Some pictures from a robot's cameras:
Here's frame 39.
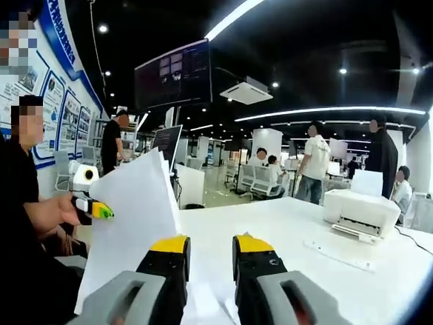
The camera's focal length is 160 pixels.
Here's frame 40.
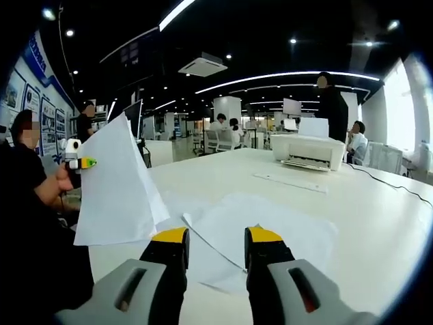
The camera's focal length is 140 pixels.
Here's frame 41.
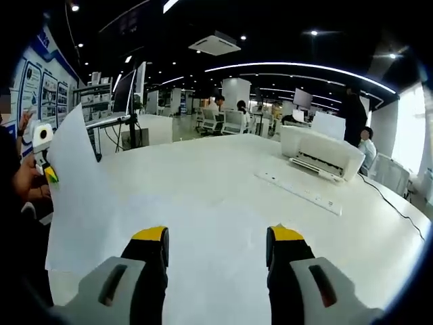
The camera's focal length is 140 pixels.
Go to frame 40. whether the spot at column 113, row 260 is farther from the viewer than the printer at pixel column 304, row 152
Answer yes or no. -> no
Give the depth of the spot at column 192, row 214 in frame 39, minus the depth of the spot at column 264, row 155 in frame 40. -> -1.1 ft
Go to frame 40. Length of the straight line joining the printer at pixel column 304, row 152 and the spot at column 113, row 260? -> 2.8 ft
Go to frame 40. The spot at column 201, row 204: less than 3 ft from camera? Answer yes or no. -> yes
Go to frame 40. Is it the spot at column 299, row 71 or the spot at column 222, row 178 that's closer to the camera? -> the spot at column 222, row 178
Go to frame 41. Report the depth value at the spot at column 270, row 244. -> 0.3 ft
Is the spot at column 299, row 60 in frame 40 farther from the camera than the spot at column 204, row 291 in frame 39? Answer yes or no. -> yes
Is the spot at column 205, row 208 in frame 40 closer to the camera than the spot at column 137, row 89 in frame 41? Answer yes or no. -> yes
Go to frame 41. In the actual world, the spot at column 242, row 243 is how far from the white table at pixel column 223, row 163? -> 1.1 ft
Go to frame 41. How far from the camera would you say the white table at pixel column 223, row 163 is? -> 1.7 ft
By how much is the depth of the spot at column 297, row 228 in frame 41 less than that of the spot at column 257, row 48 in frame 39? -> 6.1 ft
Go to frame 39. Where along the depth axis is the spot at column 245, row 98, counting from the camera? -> 11.6 ft
